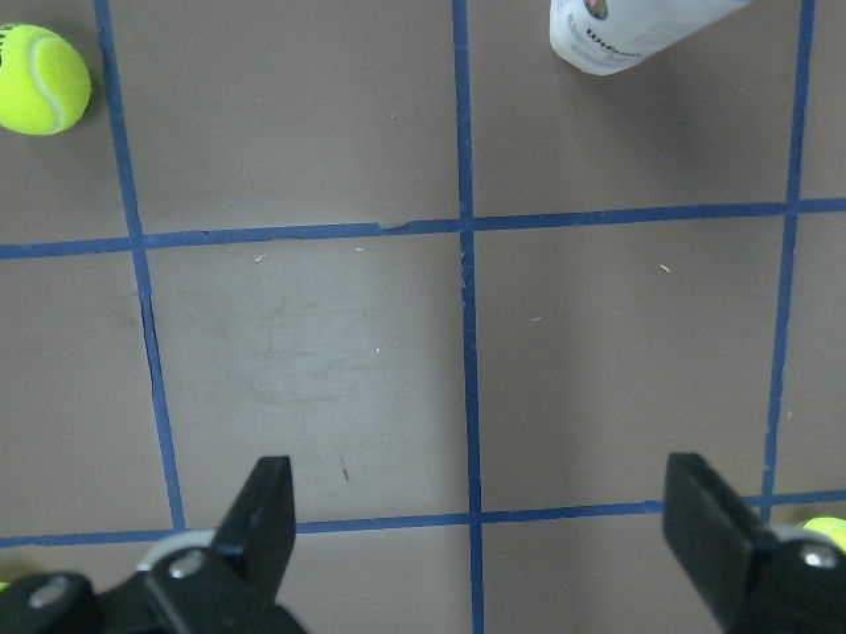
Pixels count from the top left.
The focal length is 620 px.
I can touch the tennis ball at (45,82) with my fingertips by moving 25.1 cm to the left, 13.2 cm up and 23.9 cm forward.
